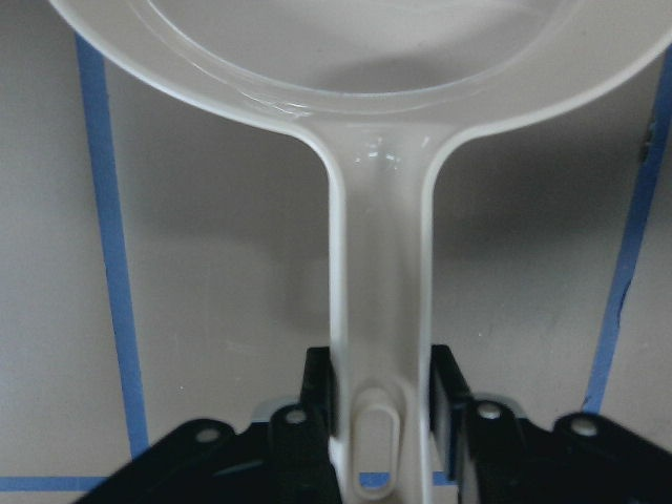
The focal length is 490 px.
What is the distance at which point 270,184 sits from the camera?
21.3 centimetres

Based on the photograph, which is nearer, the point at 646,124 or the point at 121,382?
the point at 646,124

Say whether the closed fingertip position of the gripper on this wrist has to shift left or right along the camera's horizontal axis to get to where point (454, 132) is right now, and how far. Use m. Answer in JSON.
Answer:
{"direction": "right", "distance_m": 0.022}

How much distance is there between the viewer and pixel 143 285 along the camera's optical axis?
0.23 metres

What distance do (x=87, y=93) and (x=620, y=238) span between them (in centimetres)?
24.2

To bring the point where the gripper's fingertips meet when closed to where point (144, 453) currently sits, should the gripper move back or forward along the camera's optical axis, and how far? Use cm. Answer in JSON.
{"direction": "back", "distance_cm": 6.1}

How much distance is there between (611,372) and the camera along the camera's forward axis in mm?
254

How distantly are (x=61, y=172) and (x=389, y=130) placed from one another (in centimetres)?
14.4

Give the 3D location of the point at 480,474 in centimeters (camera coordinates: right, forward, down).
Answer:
(2.3, 8.2, 3.7)

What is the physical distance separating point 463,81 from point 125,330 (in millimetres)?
189

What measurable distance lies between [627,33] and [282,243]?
152 mm

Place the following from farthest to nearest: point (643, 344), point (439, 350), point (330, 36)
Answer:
point (643, 344)
point (330, 36)
point (439, 350)

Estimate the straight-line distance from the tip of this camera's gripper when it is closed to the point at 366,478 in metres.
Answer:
0.04

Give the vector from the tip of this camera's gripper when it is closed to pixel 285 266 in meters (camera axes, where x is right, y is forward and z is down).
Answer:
(-0.039, 0.066, -0.031)

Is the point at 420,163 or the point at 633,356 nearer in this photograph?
the point at 420,163

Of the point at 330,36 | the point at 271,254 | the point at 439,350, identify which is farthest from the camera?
the point at 271,254

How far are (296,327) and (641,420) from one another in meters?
0.19

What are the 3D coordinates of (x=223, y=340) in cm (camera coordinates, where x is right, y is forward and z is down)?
(-5.8, 23.6, 4.3)

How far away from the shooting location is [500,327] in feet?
0.79

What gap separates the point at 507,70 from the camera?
0.20 metres

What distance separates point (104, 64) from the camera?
19.4 centimetres

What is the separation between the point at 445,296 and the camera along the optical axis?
235 millimetres

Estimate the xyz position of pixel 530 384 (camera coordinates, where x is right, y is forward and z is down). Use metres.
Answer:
(0.096, 0.253, 0.069)

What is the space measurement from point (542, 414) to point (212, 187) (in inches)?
8.02

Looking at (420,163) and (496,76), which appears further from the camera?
(496,76)

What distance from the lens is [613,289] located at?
23.8 cm

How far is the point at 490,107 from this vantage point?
17.3 cm
